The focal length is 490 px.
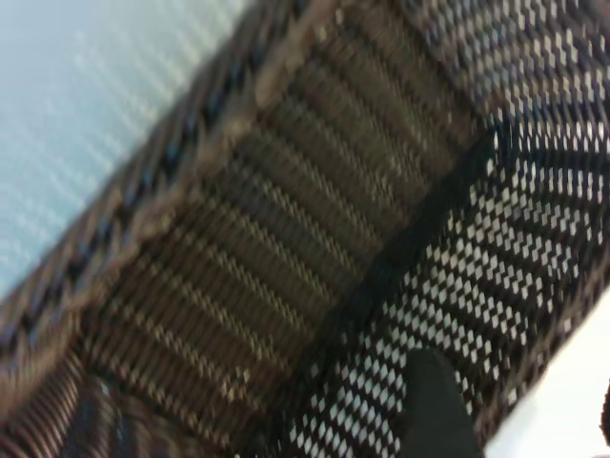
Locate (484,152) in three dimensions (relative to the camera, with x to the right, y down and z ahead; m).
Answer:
(0.094, -0.035, 0.269)

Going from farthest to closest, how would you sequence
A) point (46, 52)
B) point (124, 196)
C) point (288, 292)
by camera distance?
point (288, 292), point (46, 52), point (124, 196)

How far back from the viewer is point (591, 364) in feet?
1.194

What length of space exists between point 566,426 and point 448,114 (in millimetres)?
264

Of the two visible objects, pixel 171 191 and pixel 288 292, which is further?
pixel 288 292

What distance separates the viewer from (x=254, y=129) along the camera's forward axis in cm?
21.7

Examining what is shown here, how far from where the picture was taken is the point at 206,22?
20.6 centimetres

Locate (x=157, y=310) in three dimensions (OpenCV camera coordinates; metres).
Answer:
(-0.069, 0.042, 0.222)

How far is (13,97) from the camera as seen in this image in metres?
0.185

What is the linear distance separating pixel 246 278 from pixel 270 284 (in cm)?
1.3

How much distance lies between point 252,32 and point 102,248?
7.5cm

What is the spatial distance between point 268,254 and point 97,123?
94mm

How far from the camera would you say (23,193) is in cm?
19.4

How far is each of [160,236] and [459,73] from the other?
6.58 inches

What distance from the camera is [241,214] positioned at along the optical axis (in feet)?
0.741

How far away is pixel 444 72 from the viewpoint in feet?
0.821

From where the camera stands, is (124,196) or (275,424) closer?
(124,196)

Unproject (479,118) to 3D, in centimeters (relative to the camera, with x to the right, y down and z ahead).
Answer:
(9.0, -5.2, 26.5)

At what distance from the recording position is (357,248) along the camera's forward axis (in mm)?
256

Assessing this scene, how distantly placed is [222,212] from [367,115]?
0.083 m

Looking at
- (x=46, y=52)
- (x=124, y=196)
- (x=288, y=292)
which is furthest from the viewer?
(x=288, y=292)

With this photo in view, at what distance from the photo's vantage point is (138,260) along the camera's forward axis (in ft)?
0.696
